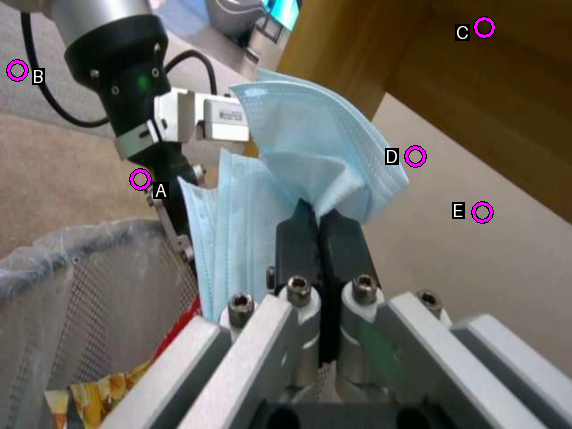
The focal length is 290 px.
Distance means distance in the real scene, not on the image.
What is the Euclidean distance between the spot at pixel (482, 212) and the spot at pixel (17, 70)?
63 inches
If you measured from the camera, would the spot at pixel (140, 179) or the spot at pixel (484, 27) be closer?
the spot at pixel (484, 27)
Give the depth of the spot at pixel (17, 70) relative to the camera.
39 inches
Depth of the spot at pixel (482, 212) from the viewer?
36 inches
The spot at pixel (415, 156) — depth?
41 inches
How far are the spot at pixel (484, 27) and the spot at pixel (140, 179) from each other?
40 inches
